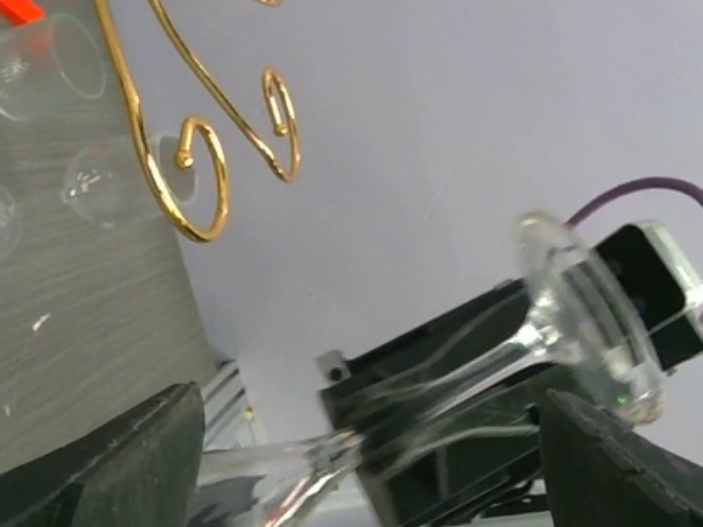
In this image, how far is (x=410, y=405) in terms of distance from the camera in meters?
0.208

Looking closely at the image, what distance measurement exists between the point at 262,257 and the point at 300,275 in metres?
0.055

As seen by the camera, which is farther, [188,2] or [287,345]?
[287,345]

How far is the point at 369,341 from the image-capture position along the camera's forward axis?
3.028 ft

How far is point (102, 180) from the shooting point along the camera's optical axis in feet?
2.397

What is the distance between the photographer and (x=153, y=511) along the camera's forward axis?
0.116 meters

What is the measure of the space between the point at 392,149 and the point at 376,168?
31 millimetres

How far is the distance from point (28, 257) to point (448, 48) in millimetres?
502

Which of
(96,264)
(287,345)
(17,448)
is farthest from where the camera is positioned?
(287,345)

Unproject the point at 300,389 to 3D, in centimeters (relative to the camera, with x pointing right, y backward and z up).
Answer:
(-6.8, -96.1, -17.1)

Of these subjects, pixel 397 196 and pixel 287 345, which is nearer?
pixel 397 196

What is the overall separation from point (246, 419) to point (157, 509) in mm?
872

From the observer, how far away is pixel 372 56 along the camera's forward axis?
84.7cm

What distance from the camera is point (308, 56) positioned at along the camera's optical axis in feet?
2.832

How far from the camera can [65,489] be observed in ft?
0.282

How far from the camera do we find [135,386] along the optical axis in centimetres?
74.8

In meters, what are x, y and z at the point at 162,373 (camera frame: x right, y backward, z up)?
(-0.212, -0.804, -0.124)

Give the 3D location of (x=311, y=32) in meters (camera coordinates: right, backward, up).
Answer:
(-0.046, -0.857, 0.272)

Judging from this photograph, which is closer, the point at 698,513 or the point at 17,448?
the point at 698,513

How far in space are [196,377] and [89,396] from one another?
0.209 m

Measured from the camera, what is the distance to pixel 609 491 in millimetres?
99

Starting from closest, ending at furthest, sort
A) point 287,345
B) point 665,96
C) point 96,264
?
point 96,264
point 665,96
point 287,345

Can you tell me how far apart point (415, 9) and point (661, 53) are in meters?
0.278
